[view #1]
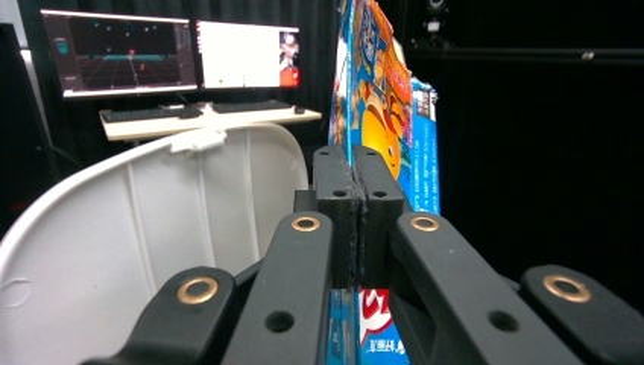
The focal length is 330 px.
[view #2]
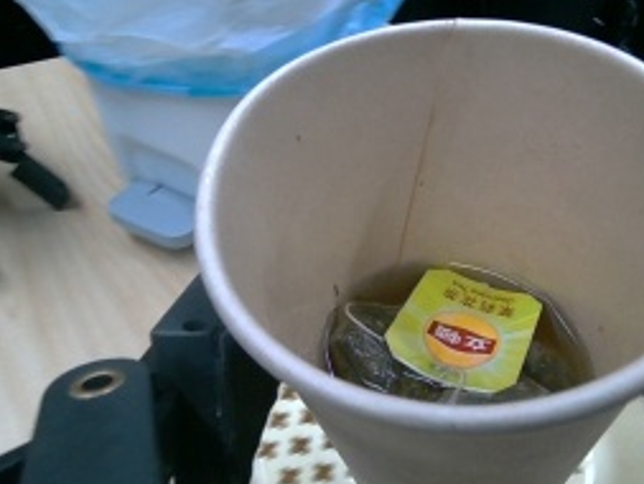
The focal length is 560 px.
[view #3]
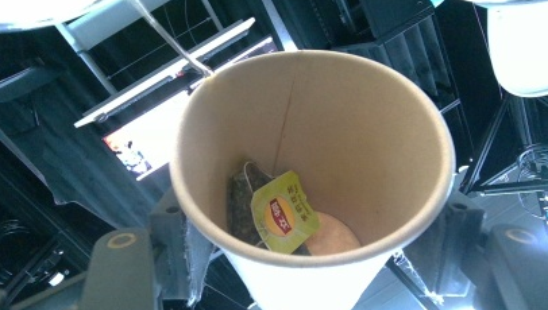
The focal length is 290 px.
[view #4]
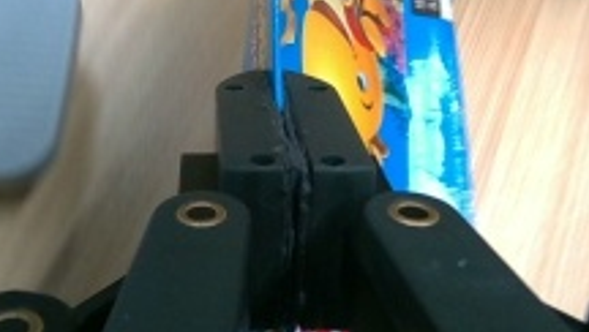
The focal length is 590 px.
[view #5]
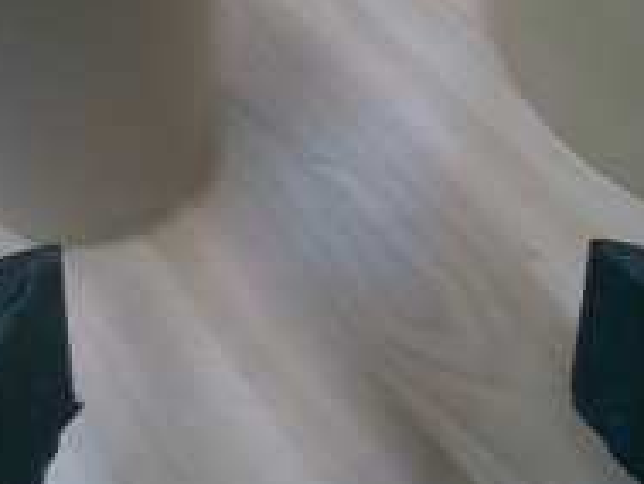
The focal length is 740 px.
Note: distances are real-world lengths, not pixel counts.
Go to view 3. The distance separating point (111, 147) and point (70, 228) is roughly 0.9 metres.
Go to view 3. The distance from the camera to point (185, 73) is 1.9 metres.
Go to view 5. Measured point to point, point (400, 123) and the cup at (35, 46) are 0.1 metres apart.
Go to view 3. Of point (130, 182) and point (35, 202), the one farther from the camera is point (130, 182).
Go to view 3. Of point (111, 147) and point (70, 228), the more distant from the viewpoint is point (111, 147).
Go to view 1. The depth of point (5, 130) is 1.3 metres.
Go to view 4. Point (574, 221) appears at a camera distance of 0.2 metres.
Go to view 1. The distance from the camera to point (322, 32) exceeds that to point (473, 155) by 1.1 metres.
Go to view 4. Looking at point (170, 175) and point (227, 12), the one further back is point (227, 12).
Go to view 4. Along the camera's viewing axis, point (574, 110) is 0.2 metres out.
